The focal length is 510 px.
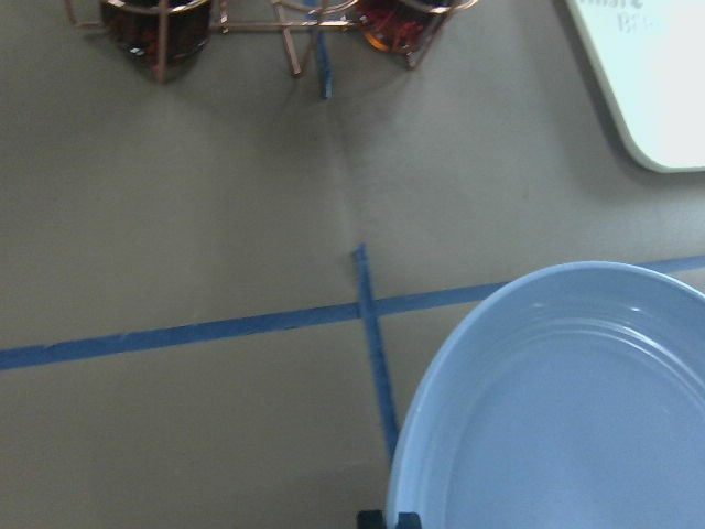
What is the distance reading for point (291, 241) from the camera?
30.5cm

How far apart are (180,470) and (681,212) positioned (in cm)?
40.6

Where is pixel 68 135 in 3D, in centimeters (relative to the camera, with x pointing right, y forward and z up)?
(-16.1, 28.9, 7.5)

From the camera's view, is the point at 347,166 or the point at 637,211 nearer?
the point at 347,166

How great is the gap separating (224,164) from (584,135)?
0.927 feet

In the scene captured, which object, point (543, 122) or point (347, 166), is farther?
point (543, 122)

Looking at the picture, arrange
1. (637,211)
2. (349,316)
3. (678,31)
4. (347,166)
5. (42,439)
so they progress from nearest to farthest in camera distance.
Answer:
(42,439)
(349,316)
(347,166)
(637,211)
(678,31)

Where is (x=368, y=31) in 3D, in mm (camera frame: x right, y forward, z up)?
(11, 366, 169)

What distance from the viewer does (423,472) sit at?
0.603 ft

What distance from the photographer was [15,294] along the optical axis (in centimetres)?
25.3

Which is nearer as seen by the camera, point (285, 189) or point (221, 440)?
point (221, 440)

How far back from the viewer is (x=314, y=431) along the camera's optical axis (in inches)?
10.71

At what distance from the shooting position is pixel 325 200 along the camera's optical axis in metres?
0.321

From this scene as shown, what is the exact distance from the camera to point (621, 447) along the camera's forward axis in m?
0.221

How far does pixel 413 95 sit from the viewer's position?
0.371 metres

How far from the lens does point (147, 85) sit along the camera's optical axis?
0.313m

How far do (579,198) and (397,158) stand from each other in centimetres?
14.6

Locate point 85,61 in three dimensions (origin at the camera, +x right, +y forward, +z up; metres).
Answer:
(-0.161, 0.307, 0.124)

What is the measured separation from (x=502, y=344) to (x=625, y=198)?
0.839 ft

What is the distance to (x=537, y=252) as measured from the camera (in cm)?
35.4

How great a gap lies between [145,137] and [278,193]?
83mm

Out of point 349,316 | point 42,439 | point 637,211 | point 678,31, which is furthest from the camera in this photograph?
point 678,31

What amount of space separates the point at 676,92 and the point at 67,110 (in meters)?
0.481
